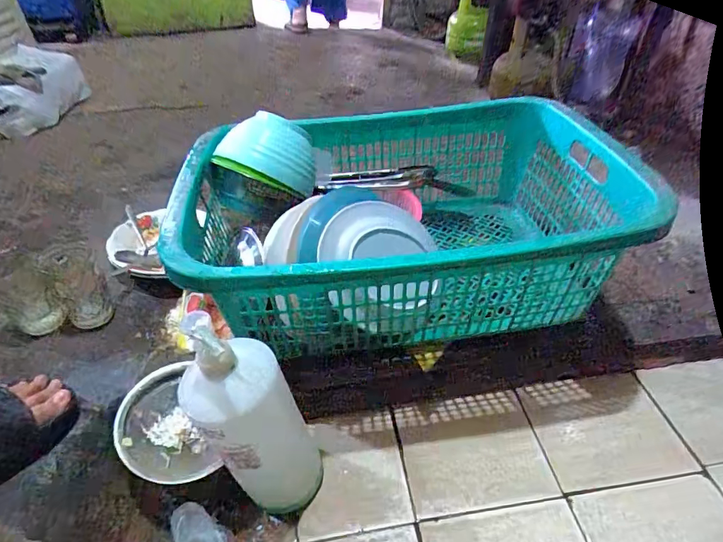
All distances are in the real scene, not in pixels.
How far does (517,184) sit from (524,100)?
151 mm

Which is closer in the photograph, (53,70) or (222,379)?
(222,379)

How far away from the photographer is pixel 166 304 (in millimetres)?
751

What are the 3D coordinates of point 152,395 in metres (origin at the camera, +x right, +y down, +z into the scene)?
(-0.297, 0.177, 0.611)

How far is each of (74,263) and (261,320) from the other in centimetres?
34.4

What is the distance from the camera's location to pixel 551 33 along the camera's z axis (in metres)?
1.257

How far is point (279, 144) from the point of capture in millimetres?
618

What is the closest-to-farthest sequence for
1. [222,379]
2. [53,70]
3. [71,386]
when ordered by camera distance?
[222,379], [71,386], [53,70]

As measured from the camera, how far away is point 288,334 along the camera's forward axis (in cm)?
56.3

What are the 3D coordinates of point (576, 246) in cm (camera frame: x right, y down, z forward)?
(24.1, -2.7, 48.2)

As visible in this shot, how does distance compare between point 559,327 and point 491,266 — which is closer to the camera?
point 491,266

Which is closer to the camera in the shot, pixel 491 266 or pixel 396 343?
pixel 491 266

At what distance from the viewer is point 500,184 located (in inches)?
33.12

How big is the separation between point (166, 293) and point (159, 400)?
214 mm

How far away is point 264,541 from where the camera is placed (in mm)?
543

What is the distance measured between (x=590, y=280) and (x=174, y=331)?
2.077 ft

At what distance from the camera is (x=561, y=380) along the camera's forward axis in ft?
2.249

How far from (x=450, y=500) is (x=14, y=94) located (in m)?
1.426

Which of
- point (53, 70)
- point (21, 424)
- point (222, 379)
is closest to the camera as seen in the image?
point (222, 379)

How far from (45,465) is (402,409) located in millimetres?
480

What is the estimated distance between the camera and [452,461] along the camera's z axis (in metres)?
0.610

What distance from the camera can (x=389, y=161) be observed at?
828mm

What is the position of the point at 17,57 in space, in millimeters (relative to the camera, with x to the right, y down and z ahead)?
(-1053, -655, 1314)
